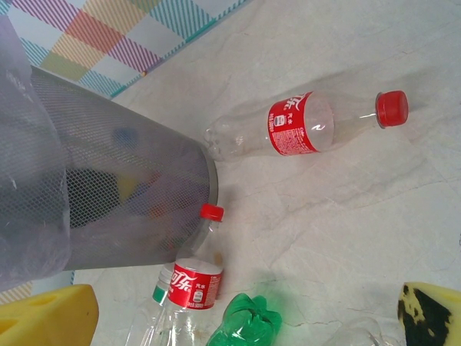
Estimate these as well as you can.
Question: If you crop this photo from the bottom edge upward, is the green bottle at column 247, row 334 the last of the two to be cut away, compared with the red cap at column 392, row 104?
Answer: no

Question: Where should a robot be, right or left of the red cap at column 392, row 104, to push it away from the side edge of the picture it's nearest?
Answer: right

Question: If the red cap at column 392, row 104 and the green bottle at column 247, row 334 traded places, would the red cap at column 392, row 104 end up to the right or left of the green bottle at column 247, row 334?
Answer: left

